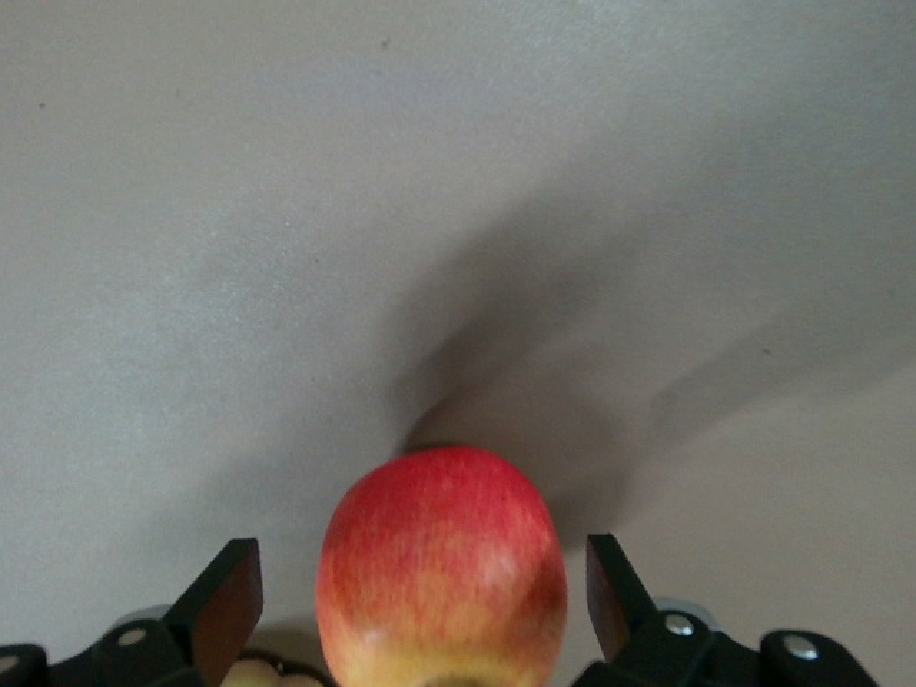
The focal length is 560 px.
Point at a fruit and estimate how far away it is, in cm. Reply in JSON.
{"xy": [440, 590], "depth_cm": 13.7}
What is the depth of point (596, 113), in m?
0.16
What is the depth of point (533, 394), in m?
0.18
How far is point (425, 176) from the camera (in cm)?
16.5
